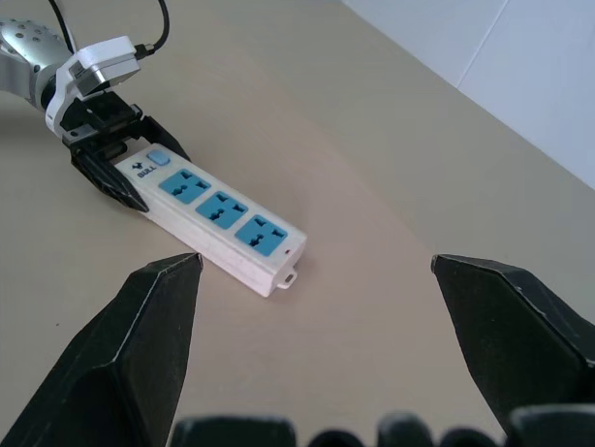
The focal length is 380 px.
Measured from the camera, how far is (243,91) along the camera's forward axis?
550mm

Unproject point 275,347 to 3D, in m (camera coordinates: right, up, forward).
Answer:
(-0.017, -0.096, 0.296)

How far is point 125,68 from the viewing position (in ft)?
0.980

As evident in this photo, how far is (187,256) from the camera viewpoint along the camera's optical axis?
0.094 meters

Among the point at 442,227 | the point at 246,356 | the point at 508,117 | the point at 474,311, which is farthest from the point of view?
the point at 508,117

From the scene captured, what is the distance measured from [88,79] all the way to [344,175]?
0.298 m

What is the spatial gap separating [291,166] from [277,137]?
0.058m

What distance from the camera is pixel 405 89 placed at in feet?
2.360

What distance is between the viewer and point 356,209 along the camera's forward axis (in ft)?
1.453

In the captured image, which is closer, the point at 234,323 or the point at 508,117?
the point at 234,323

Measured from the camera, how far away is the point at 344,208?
43.9 cm

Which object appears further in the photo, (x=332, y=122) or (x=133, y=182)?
(x=332, y=122)

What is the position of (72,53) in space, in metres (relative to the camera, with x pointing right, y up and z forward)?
(-0.211, 0.159, 0.351)

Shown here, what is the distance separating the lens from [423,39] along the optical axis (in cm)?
76.2

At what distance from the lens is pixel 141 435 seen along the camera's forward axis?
64 mm

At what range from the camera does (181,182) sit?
13.32 inches

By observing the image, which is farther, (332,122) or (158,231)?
(332,122)

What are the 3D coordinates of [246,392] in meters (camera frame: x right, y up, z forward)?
(-0.036, -0.118, 0.266)

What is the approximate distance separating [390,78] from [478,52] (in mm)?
155

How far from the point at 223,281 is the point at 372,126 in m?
0.371

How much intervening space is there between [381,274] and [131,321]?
340mm

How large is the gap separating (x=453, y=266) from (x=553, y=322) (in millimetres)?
30

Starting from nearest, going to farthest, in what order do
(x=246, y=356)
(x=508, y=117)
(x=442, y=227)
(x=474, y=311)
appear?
(x=474, y=311)
(x=246, y=356)
(x=442, y=227)
(x=508, y=117)
